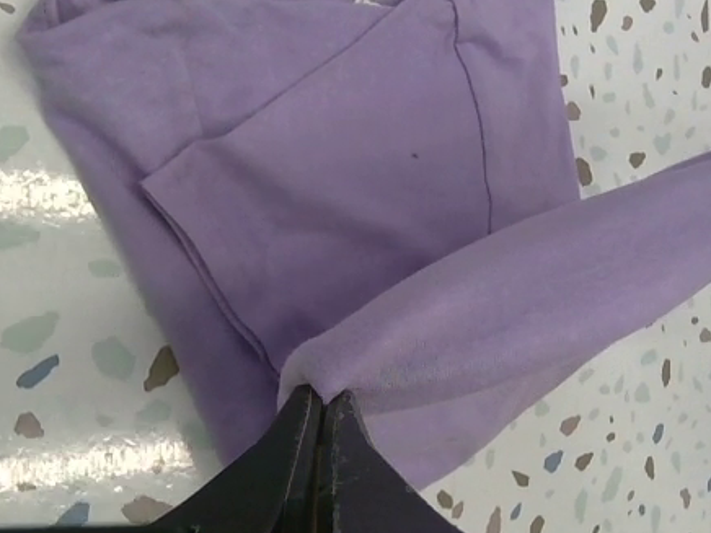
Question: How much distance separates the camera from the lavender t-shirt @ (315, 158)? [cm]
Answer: The depth is 29.2cm.

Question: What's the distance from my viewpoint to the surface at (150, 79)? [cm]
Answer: About 25.0cm.

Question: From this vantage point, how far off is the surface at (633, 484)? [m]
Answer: 0.446m or so.

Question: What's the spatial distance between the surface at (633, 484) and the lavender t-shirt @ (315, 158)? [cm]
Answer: roughly 33.7cm

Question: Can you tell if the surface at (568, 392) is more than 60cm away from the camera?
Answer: No

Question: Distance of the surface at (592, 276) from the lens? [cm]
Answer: It's about 19.4cm away.

